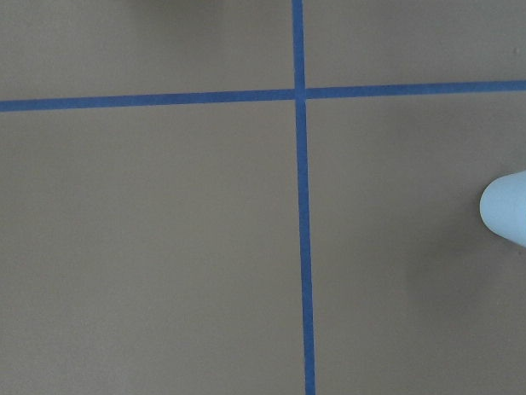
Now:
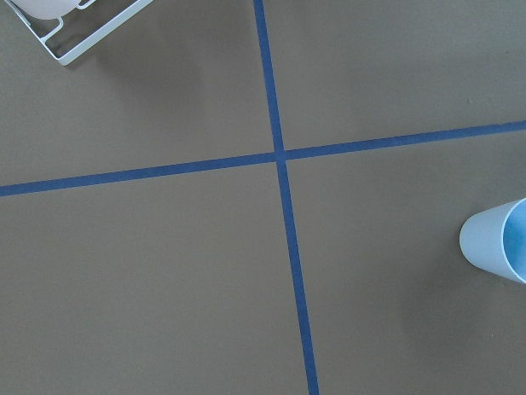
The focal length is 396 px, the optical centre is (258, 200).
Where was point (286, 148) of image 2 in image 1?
[307, 85]
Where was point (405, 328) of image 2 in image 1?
[409, 286]
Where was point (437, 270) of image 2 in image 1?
[452, 231]
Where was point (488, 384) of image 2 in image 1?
[485, 349]
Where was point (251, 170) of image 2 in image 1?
[268, 107]
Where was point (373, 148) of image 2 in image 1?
[402, 94]
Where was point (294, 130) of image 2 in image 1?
[318, 67]
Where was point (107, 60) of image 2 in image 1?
out of view
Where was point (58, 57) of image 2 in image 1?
out of view
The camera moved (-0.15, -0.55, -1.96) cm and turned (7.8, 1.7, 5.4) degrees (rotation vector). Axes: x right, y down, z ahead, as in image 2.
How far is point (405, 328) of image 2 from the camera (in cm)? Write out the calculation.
Match in image 1: (409, 286)
Lens distortion: small
With the camera's turn undone = (409, 286) rotated by (-7.8, -1.7, -5.4) degrees = (411, 328)
Disparity in x = 411 - 405 = 6 px, too small to triangulate
Depth: about 39.5 cm
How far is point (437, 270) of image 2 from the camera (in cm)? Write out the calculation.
Match in image 1: (452, 231)
Lens distortion: small
With the camera's turn undone = (452, 231) rotated by (-7.8, -1.7, -5.4) degrees = (445, 267)
Disparity in x = 445 - 437 = 8 px, too small to triangulate
Depth: about 40.1 cm
